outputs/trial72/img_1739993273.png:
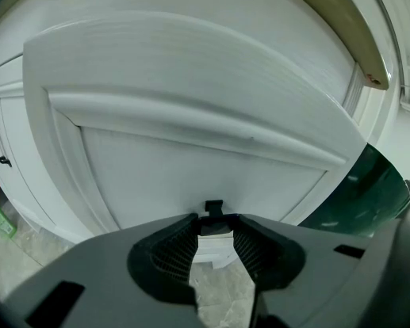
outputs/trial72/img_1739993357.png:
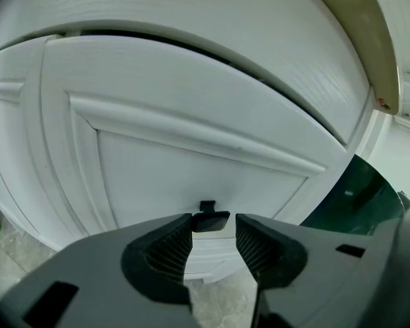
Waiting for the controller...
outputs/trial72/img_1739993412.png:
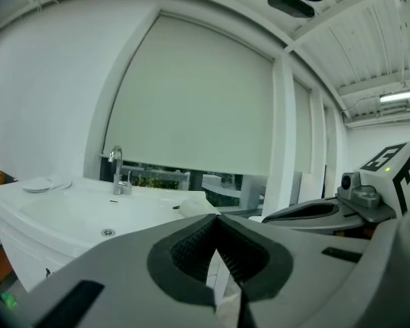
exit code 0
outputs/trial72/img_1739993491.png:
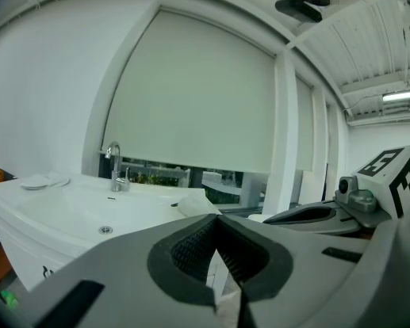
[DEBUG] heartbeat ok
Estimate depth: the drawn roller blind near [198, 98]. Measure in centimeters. approx. 89.8 cm
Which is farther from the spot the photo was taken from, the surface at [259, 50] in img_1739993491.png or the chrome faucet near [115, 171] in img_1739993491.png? the surface at [259, 50] in img_1739993491.png
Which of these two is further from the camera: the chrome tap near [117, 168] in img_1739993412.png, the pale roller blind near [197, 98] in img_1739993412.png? the pale roller blind
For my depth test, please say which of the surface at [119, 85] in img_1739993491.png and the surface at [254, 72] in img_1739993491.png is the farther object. the surface at [254, 72] in img_1739993491.png
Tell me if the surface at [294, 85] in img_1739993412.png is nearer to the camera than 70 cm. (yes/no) no
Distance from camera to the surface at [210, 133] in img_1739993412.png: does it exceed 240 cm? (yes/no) no
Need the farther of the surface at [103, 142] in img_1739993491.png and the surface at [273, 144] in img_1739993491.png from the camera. the surface at [273, 144] in img_1739993491.png
